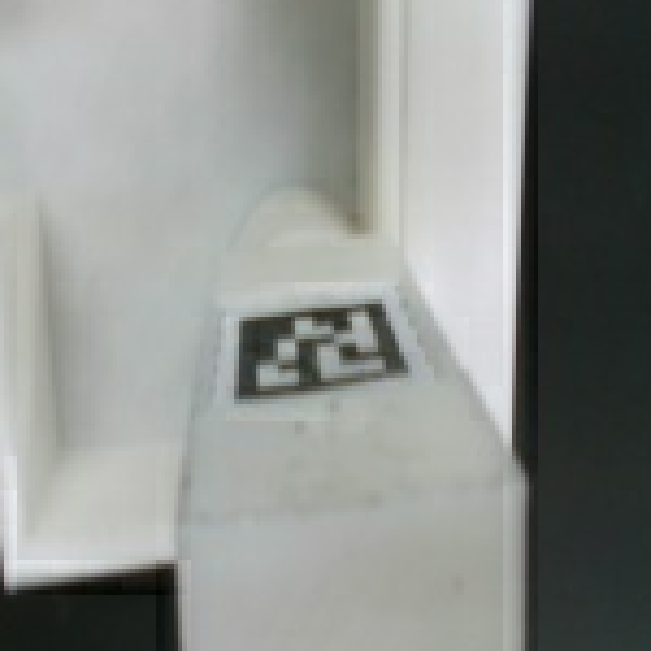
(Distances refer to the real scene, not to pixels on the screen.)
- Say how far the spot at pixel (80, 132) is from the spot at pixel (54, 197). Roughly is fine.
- about 1 cm
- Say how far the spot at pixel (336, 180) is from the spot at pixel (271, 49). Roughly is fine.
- about 2 cm
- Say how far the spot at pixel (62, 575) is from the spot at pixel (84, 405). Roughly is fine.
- about 3 cm
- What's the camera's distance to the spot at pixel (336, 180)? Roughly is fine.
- about 14 cm
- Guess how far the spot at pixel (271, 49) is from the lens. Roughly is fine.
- about 14 cm
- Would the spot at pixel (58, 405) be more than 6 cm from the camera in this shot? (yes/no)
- yes
